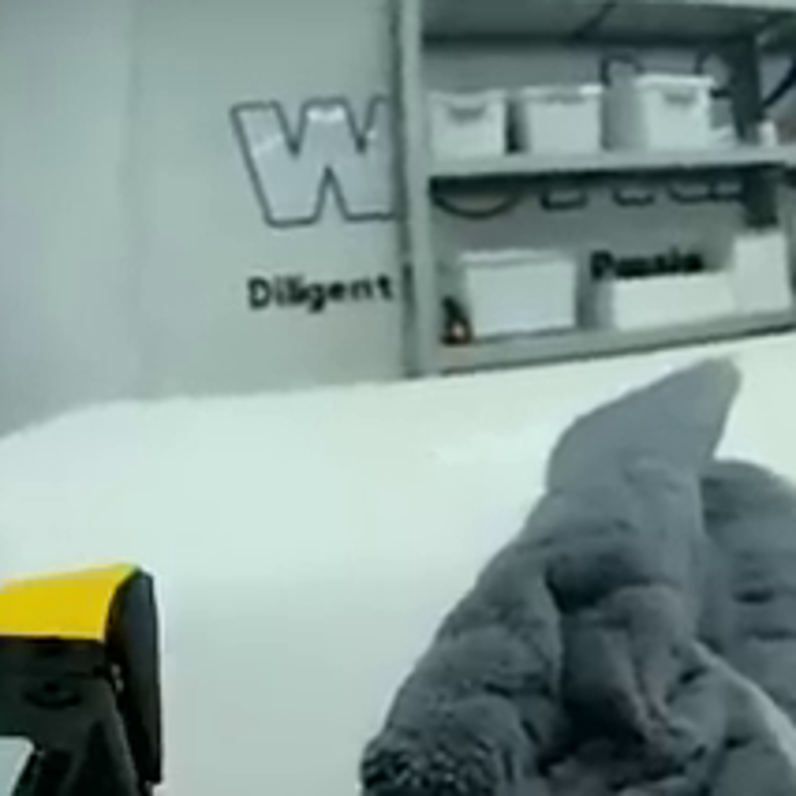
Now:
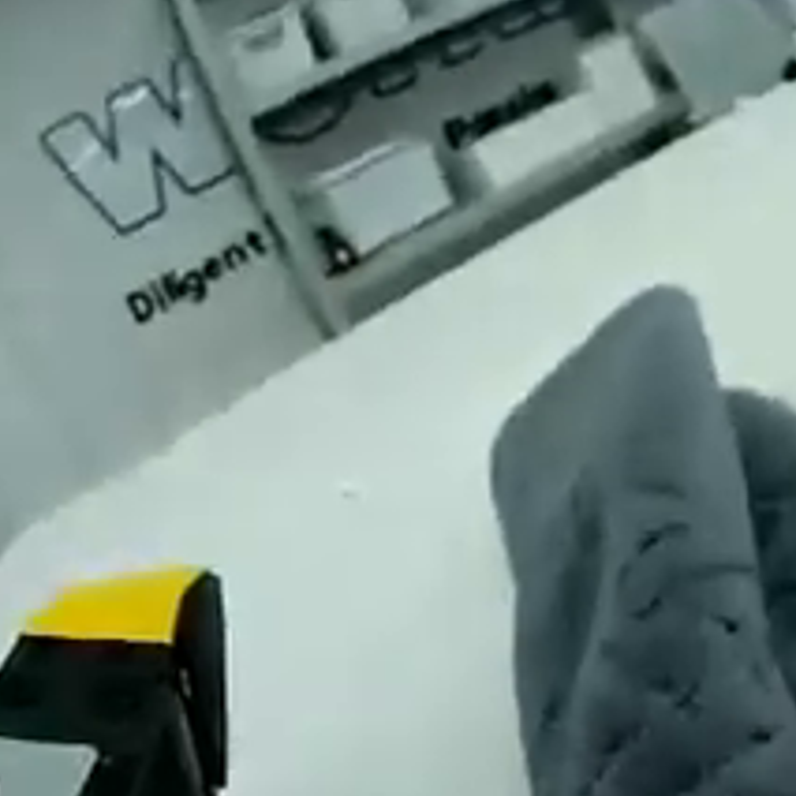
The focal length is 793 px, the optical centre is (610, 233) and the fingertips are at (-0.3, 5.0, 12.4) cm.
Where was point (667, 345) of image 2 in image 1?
[683, 399]
